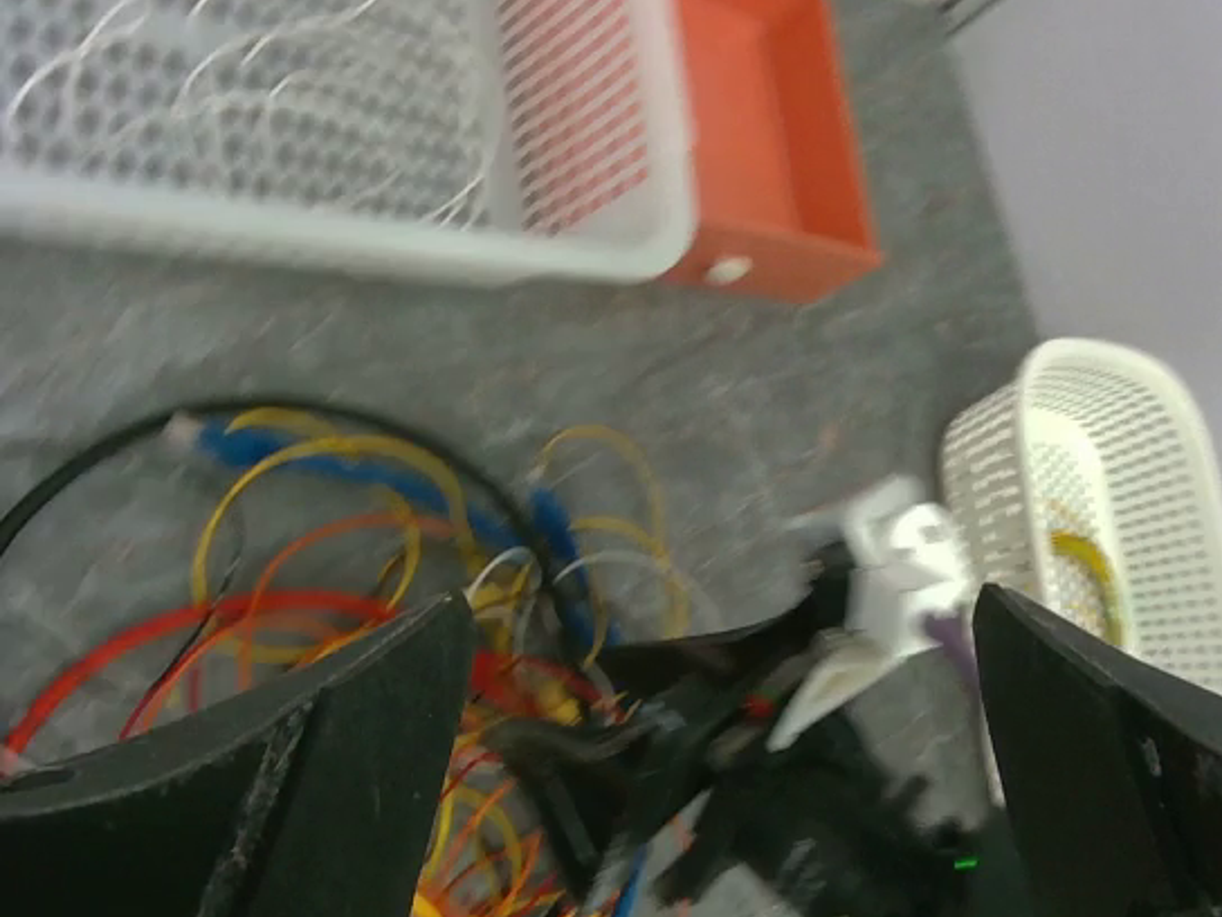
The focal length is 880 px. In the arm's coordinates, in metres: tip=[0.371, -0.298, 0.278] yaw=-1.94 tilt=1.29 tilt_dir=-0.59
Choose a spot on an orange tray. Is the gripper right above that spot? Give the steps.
Orange tray: at (791, 237)
Spot straight below the gripper: (341, 726)
Gap right in the picture ≈ 0.164 m
Gap up in the picture ≈ 0.246 m
Picture right, in the arm's axes = (cos(yaw), sin(yaw)) = (cos(-1.94), sin(-1.94)) = (-0.361, -0.933)
Picture up, in the arm's axes = (-sin(yaw), cos(yaw)) = (0.933, -0.361)
Move = gap right × picture right + gap up × picture up = 0.164 × (-0.361, -0.933) + 0.246 × (0.933, -0.361) = (0.170, -0.242) m
Goal = tip + move = (0.371, -0.298) + (0.170, -0.242) = (0.541, -0.540) m
Length of the move = √(0.170² + (-0.242)²) = 0.296 m
Lined up (within 0.02 m)? 0.296 ≥ 0.02, so no
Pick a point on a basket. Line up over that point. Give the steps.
Basket: at (445, 120)
Spot straight below the gripper: (341, 726)
Gap right in the picture ≈ 0.003 m
Gap up in the picture ≈ 0.279 m
Picture right, in the arm's axes = (cos(yaw), sin(yaw)) = (cos(-1.94), sin(-1.94)) = (-0.361, -0.933)
Picture up, in the arm's axes = (-sin(yaw), cos(yaw)) = (0.933, -0.361)
Move = gap right × picture right + gap up × picture up = 0.003 × (-0.361, -0.933) + 0.279 × (0.933, -0.361) = (0.259, -0.104) m
Goal = tip + move = (0.371, -0.298) + (0.259, -0.104) = (0.630, -0.402) m
Length of the move = √(0.259² + (-0.104)²) = 0.279 m
Already lined up (within 0.02 m)? 0.279 ≥ 0.02, so no
